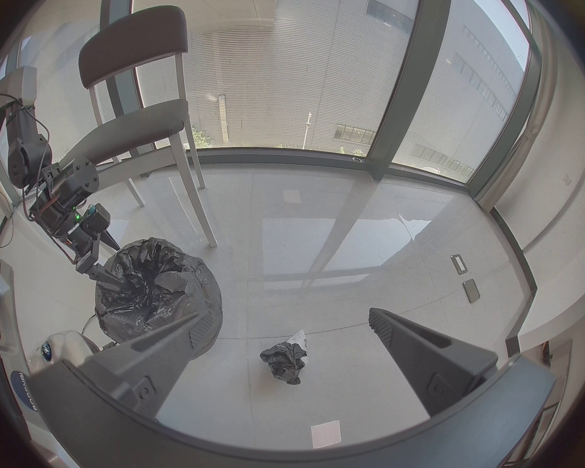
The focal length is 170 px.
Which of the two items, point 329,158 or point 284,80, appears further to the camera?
point 329,158

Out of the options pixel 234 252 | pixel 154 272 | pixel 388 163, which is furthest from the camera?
pixel 388 163

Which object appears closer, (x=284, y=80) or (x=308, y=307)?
(x=308, y=307)

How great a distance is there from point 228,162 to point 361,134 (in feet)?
2.80

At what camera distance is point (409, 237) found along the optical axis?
74.3 cm

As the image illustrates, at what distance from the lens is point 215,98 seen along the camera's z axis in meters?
0.66

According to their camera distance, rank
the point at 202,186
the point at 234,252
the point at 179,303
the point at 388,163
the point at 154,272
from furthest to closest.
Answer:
the point at 388,163, the point at 202,186, the point at 234,252, the point at 154,272, the point at 179,303

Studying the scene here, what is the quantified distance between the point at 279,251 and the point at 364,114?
93.2 cm

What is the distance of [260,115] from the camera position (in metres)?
0.78

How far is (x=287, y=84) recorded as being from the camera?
0.65 meters

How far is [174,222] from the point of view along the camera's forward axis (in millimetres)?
621

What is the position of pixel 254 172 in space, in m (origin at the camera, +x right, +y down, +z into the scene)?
(-0.212, -0.347, 0.885)

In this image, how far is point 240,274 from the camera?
0.54 meters

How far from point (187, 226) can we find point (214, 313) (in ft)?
1.45

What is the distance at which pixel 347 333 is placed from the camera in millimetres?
465

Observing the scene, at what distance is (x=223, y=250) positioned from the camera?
58.3cm

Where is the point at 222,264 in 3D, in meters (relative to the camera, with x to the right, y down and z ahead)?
(-0.247, 0.107, 0.551)

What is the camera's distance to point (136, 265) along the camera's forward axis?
278 mm

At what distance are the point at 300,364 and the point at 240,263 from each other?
37.3 cm

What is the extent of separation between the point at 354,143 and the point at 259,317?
110.4 centimetres

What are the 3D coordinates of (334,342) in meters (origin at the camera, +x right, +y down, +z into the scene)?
(0.129, 0.332, 0.445)

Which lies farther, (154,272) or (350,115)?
(350,115)

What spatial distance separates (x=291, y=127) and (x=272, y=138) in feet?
0.44
